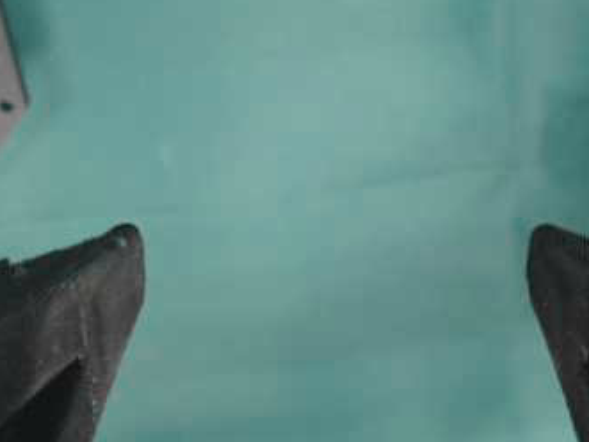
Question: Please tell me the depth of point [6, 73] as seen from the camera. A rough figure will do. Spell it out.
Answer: Forty-one centimetres

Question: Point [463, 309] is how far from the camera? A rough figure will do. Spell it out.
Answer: Forty-nine centimetres

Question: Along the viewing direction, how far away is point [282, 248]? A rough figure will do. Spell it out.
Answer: Forty-seven centimetres

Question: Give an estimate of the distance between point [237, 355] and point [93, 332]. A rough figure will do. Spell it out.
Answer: Thirty-five centimetres

